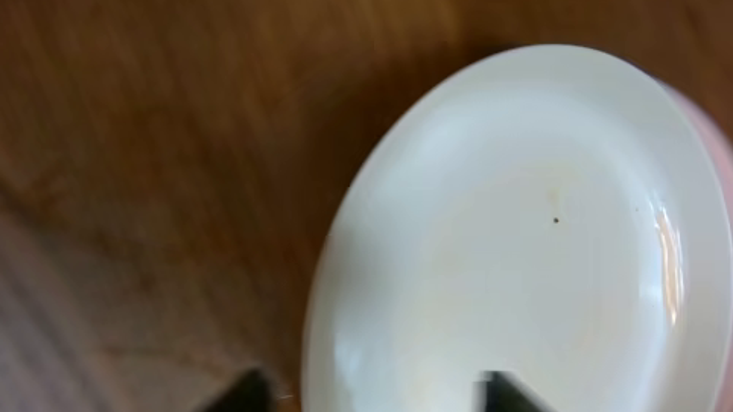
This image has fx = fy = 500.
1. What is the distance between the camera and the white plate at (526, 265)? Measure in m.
0.194 metres
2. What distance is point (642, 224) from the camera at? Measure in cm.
20.0 centimetres
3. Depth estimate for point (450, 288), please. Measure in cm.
18.9 centimetres
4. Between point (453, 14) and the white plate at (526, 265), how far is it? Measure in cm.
10.3 centimetres
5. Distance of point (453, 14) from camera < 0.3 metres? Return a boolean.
true
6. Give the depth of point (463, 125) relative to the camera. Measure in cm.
17.9 centimetres
